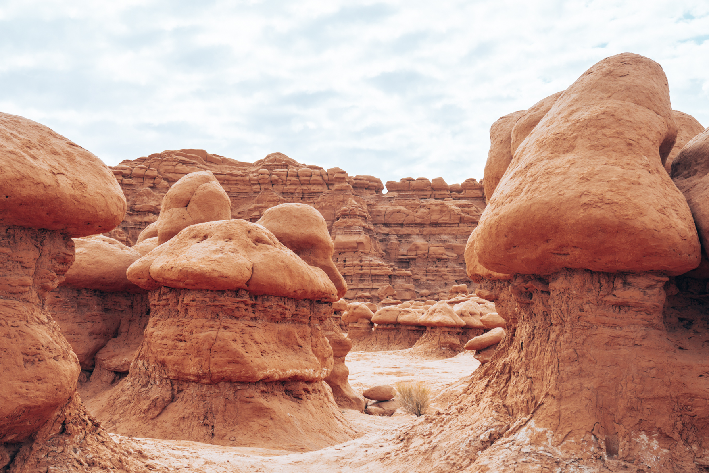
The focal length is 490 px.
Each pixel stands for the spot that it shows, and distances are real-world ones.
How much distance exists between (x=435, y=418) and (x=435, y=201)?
1609 inches

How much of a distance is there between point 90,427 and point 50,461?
16.3 inches

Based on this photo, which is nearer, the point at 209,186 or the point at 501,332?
the point at 209,186

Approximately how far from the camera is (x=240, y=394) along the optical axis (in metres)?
6.03

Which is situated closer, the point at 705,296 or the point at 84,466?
the point at 84,466

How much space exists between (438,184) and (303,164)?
12.9 meters

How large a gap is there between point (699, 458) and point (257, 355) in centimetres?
452

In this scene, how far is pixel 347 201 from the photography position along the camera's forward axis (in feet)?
142

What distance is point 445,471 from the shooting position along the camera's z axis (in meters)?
3.70

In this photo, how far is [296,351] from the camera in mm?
6590

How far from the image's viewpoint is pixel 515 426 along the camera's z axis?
363cm

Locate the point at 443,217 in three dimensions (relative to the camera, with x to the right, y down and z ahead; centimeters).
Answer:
(797, -169, 4383)

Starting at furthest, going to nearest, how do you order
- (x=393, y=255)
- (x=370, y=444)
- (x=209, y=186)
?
1. (x=393, y=255)
2. (x=209, y=186)
3. (x=370, y=444)

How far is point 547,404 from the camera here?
3483mm

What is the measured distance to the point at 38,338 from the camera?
2838mm

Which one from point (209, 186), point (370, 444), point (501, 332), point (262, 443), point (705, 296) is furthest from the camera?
point (501, 332)

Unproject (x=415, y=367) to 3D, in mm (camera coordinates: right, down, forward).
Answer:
(1862, 4011, 14929)

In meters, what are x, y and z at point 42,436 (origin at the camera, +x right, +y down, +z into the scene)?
(-1.88, 1.20, 2.91)

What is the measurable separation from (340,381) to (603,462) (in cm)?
636

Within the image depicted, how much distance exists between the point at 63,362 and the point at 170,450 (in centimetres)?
174

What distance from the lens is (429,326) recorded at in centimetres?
1813

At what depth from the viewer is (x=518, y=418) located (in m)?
3.70

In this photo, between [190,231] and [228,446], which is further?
[190,231]
